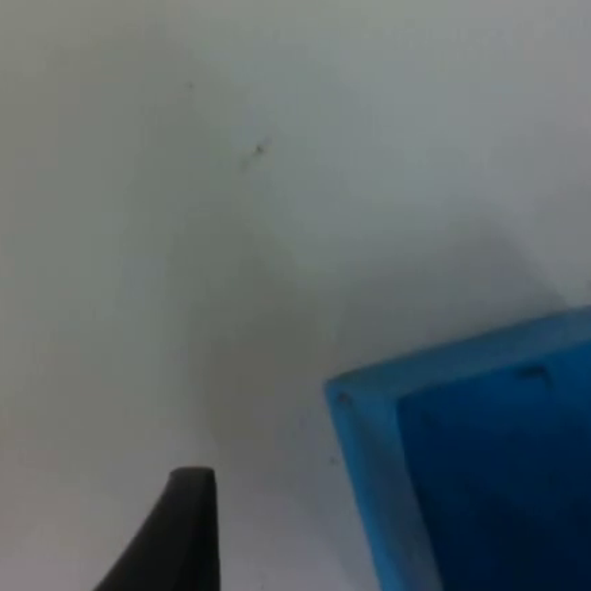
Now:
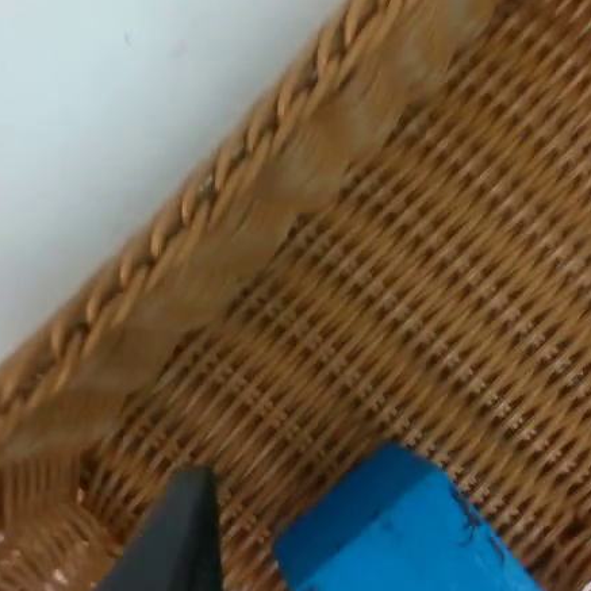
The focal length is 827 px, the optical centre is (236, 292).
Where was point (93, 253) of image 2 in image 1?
out of view
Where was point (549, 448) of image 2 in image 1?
out of view
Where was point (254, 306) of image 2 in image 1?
out of view
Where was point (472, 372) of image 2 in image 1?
out of view
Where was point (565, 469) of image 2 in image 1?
out of view
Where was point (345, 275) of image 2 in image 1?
out of view
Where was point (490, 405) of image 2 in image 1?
out of view
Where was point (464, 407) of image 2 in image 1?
out of view
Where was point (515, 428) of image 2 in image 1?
out of view
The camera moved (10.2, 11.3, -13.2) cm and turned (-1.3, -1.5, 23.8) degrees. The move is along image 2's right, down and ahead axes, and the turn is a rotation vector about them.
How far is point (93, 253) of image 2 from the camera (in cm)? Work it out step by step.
Match in image 1: out of view, so can't triangulate
Depth by eye ≈ 27.4 cm
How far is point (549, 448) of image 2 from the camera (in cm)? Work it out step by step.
Match in image 1: out of view, so can't triangulate
Depth by eye ≈ 26.3 cm
